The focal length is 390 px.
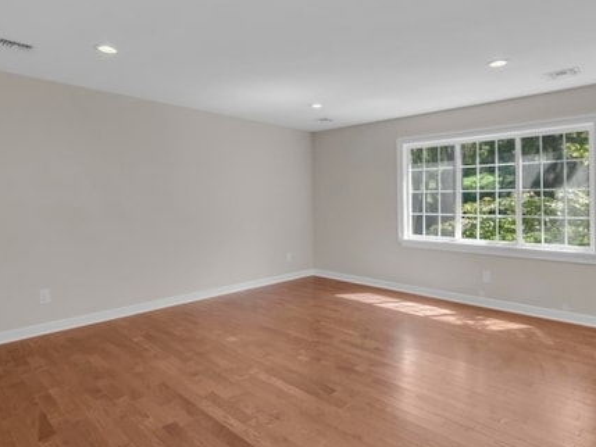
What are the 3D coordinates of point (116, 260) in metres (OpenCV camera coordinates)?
(-1.96, 0.39, 4.23)

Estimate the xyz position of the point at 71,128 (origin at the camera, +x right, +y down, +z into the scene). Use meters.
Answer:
(-2.27, -0.96, 3.87)

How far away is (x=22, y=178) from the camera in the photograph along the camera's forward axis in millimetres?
3617

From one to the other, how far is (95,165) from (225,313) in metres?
2.10

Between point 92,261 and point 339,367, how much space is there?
9.07 ft

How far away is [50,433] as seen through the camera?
2.21 m

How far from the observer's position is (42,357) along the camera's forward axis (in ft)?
10.6

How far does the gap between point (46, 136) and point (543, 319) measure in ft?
17.5

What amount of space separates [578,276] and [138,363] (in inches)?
165

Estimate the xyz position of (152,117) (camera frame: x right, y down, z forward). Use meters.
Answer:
(-1.68, -1.24, 4.43)

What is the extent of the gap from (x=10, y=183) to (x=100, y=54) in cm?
153

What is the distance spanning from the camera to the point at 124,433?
220 cm

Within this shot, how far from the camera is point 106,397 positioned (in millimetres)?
2592

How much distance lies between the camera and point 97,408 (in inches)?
96.8

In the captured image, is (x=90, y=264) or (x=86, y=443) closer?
(x=86, y=443)

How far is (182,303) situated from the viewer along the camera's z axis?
478 cm

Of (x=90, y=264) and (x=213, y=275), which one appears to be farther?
(x=213, y=275)

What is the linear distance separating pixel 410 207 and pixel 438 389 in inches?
121

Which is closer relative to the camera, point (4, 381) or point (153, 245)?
point (4, 381)

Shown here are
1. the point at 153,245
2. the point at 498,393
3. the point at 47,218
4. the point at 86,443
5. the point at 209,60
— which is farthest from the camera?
the point at 153,245

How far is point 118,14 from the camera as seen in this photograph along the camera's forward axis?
2.33 meters

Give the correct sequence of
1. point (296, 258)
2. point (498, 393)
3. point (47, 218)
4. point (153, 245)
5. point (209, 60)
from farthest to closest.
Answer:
point (296, 258) > point (153, 245) > point (47, 218) > point (209, 60) > point (498, 393)

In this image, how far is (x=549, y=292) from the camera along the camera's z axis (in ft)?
13.3
